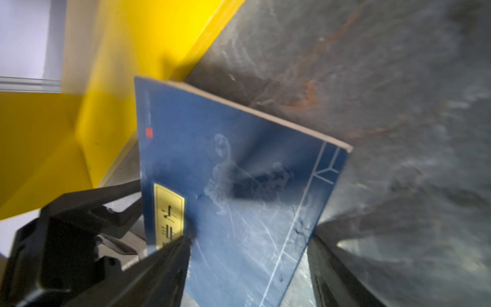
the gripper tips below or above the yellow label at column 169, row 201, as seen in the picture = Below.
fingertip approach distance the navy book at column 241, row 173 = 1.7 centimeters.
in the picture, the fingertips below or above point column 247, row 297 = Above.
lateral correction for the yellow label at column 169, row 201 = Left.
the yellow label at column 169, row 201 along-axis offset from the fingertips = 3.8 centimeters.
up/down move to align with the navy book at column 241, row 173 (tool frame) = Up by 3.4 centimeters.
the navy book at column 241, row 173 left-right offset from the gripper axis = Left by 0.2 centimeters.
